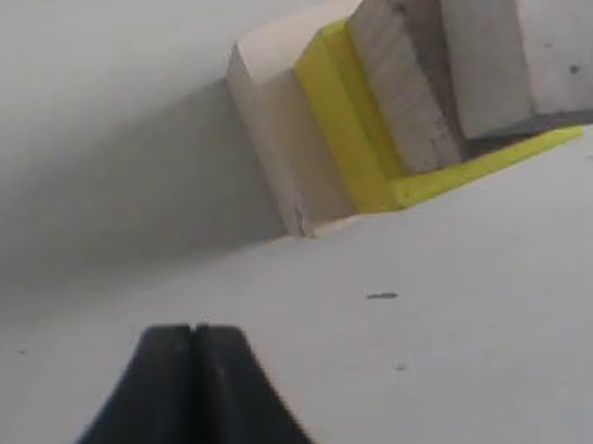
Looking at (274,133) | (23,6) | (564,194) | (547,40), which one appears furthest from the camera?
(564,194)

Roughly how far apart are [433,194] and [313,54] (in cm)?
6.0

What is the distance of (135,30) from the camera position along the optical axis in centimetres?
38.2

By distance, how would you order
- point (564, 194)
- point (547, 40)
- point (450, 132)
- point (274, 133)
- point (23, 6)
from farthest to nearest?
point (564, 194), point (23, 6), point (274, 133), point (450, 132), point (547, 40)

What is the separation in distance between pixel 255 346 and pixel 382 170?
15.7 cm

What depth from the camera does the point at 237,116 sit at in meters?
0.39

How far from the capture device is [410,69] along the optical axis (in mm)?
212

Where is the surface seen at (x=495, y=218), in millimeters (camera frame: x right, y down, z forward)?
(89, -2, 402)

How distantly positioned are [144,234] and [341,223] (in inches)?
4.27

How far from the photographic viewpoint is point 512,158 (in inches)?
10.14

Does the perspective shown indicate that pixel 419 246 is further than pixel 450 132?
Yes

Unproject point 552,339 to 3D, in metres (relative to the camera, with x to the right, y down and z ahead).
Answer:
(0.113, 0.052, 0.405)

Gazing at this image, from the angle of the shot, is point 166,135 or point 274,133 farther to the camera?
point 166,135

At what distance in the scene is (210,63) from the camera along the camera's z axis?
38.6 centimetres

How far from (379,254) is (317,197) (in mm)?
92

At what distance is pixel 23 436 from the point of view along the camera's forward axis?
37.4 centimetres

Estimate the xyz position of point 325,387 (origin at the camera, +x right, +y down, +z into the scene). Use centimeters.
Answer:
(1.2, 7.4, 39.1)

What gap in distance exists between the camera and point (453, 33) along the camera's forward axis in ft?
0.65

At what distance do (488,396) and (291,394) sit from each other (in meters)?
0.09

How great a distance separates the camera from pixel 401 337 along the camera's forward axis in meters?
0.40

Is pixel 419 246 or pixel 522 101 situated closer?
pixel 522 101

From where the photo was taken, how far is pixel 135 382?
9.8cm

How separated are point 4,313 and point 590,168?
0.27m
